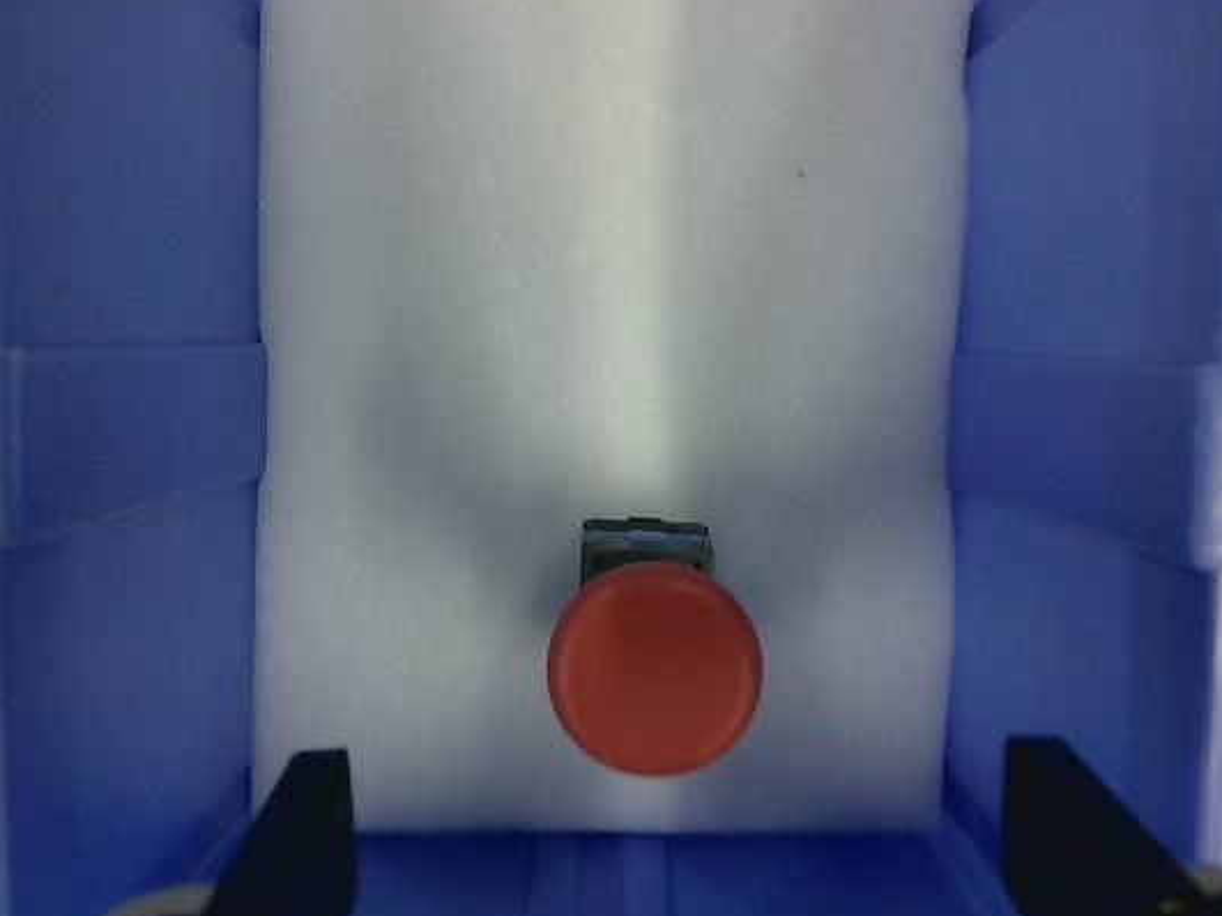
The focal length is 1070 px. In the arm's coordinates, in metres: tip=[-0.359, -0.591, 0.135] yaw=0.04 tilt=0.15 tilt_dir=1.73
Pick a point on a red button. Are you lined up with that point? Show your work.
Red button: at (657, 673)
Spot straight below the gripper: (662, 716)
Gap right in the picture ≈ -0.001 m
Gap up in the picture ≈ 0.007 m
Picture right, in the arm's axes = (cos(yaw), sin(yaw)) = (cos(0.04), sin(0.04)) = (0.999, 0.040)
Picture up, in the arm's axes = (-sin(yaw), cos(yaw)) = (-0.040, 0.999)
Move = gap right × picture right + gap up × picture up = -0.001 × (0.999, 0.040) + 0.007 × (-0.040, 0.999) = (-0.001, 0.007) m
Goal = tip + move = (-0.359, -0.591) + (-0.001, 0.007) = (-0.360, -0.584) m
Distance to move = √((-0.001)² + 0.007²) = 0.007 m
Lined up (within 0.02 m)? 0.007 < 0.02, so yes
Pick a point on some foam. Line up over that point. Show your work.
Foam: at (613, 173)
Spot straight below the gripper: (662, 716)
Gap right in the picture ≈ -0.007 m
Gap up in the picture ≈ 0.112 m
Picture right, in the arm's axes = (cos(yaw), sin(yaw)) = (cos(0.04), sin(0.04)) = (0.999, 0.040)
Picture up, in the arm's axes = (-sin(yaw), cos(yaw)) = (-0.040, 0.999)
Move = gap right × picture right + gap up × picture up = -0.007 × (0.999, 0.040) + 0.112 × (-0.040, 0.999) = (-0.011, 0.112) m
Goal = tip + move = (-0.359, -0.591) + (-0.011, 0.112) = (-0.370, -0.479) m
Distance to move = √((-0.011)² + 0.112²) = 0.113 m
Lined up before the move (within 0.02 m)? 0.113 ≥ 0.02, so no
